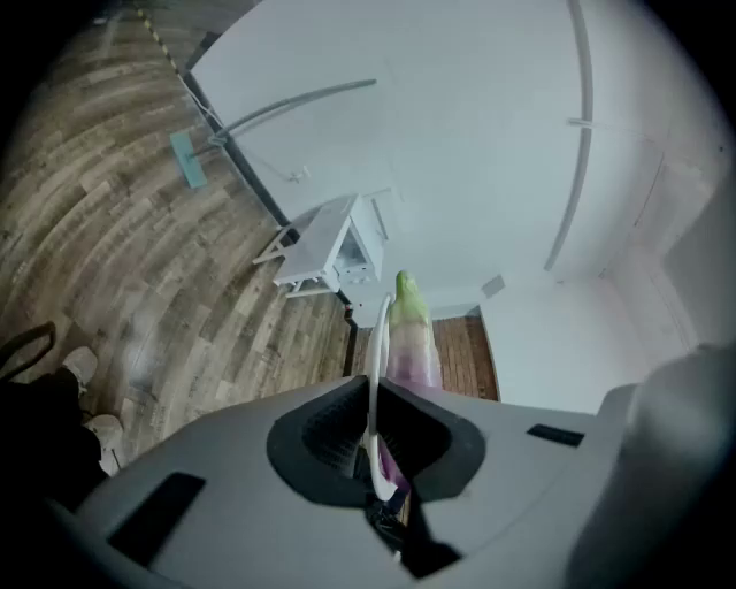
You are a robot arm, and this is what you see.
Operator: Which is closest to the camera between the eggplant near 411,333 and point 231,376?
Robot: the eggplant near 411,333
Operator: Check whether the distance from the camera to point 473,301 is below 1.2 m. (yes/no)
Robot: no
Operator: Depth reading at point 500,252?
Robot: 1.16 m
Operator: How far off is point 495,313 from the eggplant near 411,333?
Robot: 1.69 m
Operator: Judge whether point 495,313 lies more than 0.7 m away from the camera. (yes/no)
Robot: yes
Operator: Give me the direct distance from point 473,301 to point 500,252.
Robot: 0.52 m
